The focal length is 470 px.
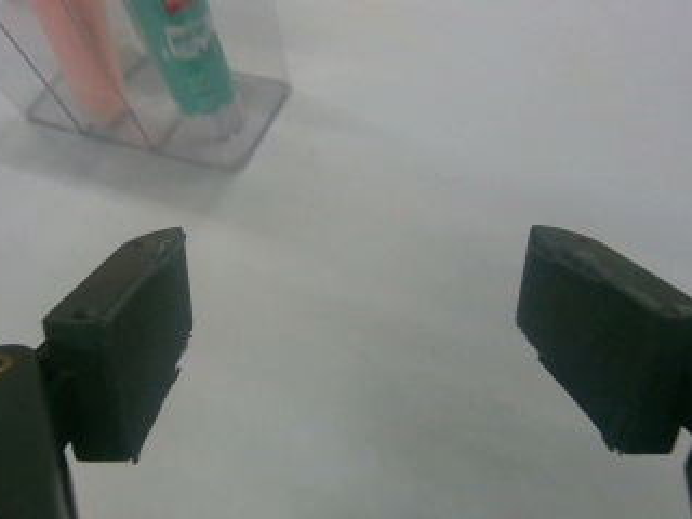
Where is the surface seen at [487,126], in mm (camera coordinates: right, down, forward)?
(59, -56, 199)

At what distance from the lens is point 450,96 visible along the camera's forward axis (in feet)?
0.690

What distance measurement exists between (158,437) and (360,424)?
0.063m

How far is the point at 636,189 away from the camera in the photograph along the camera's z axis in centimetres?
17.8

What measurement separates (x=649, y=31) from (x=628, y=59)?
2.1 cm

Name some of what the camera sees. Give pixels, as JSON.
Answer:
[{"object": "green tube", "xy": [189, 59]}]

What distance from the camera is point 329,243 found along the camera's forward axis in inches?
6.91

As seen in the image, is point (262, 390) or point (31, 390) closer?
point (31, 390)

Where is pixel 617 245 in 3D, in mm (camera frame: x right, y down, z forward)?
(94, -5, 167)

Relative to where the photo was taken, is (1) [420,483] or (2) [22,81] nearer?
(1) [420,483]

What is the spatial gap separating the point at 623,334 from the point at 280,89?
0.601 ft

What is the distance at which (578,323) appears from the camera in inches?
3.41

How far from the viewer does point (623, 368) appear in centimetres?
7.7

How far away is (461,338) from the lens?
0.505ft

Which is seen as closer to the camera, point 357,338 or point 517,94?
point 357,338

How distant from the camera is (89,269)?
0.177 m

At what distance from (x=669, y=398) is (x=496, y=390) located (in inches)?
2.87

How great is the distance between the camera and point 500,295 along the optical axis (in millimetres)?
160
